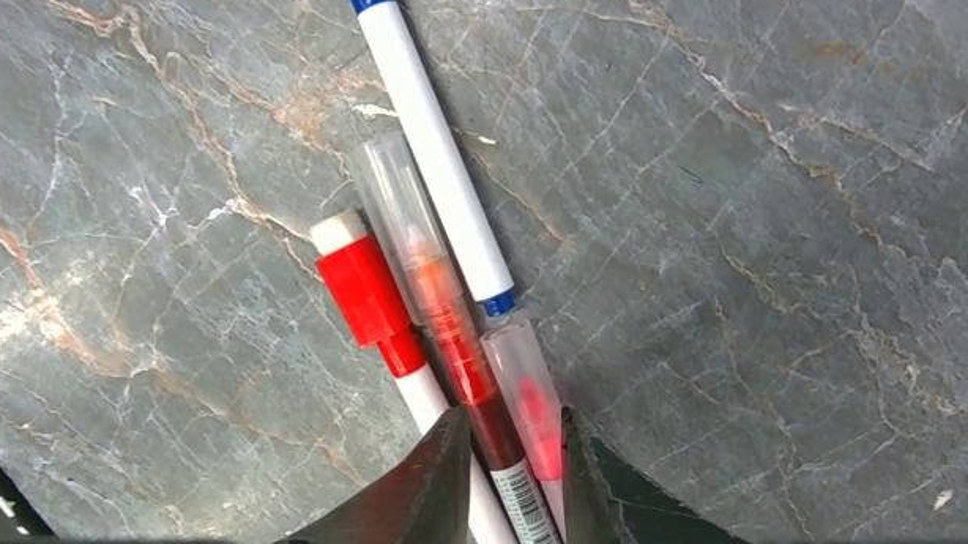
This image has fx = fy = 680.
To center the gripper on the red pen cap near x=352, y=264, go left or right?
Left.
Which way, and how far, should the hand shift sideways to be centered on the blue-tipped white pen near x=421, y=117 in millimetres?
21 mm left.
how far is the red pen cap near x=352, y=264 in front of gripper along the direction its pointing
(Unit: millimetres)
30 mm.
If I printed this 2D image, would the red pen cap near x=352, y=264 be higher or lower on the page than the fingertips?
Higher.
